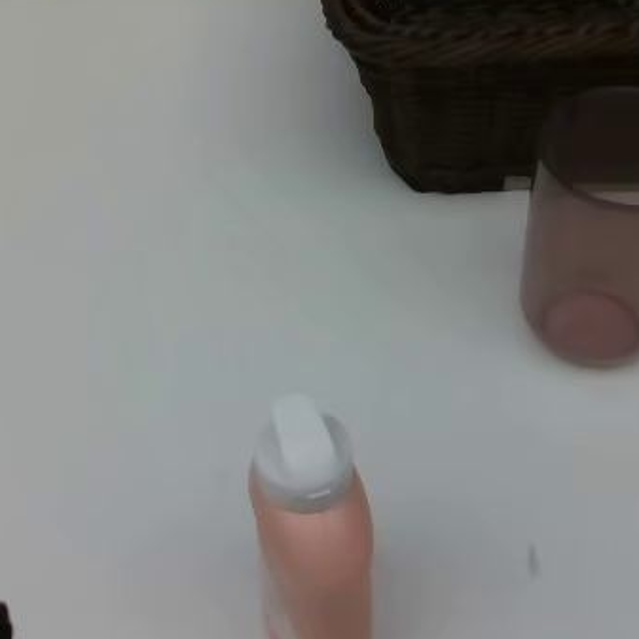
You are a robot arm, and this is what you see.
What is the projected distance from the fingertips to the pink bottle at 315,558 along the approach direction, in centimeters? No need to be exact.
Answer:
Around 17cm.
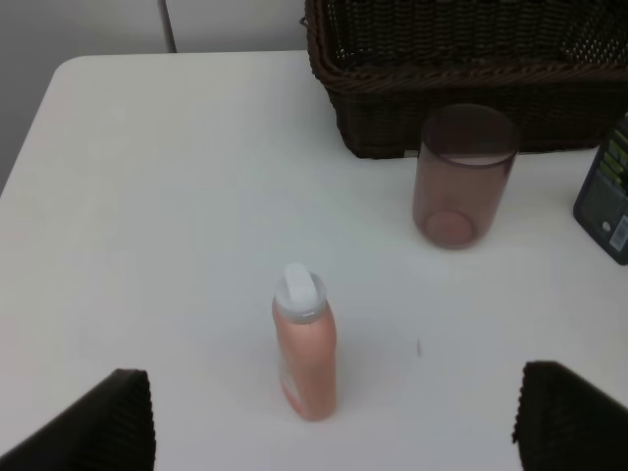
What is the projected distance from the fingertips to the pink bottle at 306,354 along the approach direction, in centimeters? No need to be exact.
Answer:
Around 17cm.
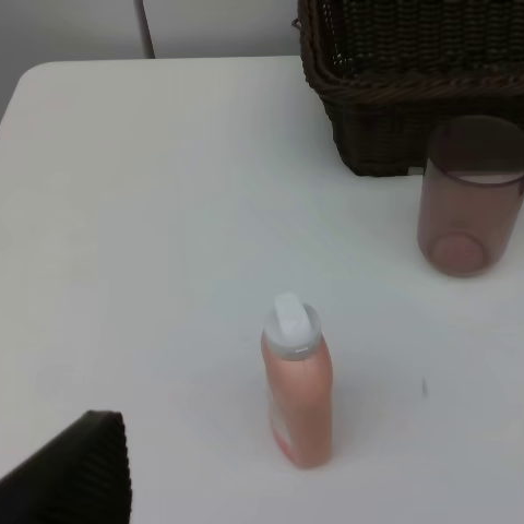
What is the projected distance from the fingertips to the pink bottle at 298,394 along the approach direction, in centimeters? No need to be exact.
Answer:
Around 17cm.
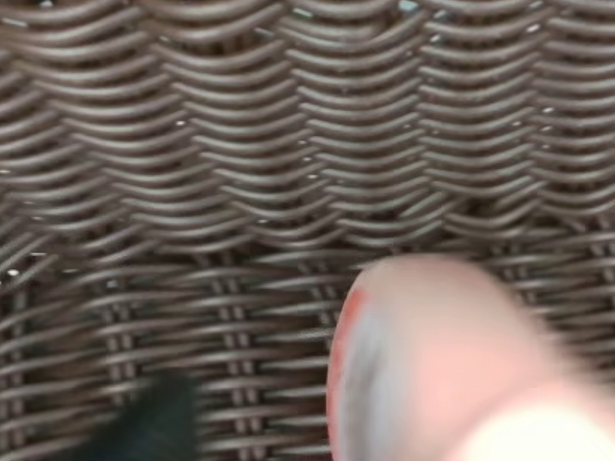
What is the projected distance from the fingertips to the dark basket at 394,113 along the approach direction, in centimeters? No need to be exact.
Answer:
Around 5cm.
